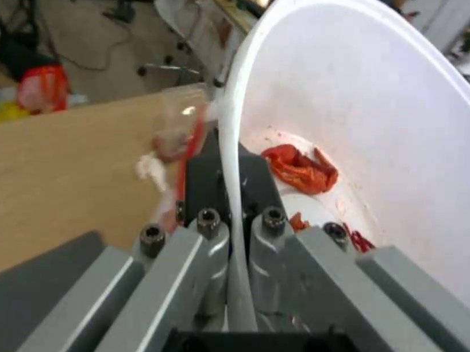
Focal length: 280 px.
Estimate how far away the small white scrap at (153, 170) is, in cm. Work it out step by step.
True size ≈ 7.1 cm
Endpoints: (138, 161), (165, 177)
Apparent size = √((165 - 138)² + (177 - 161)²) = 31 px
Depth = focal length · true size / apparent size = 280 · 7.1 / 31 = 64.1 cm
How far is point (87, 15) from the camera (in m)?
2.66
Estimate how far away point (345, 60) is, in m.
0.20
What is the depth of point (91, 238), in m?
0.52
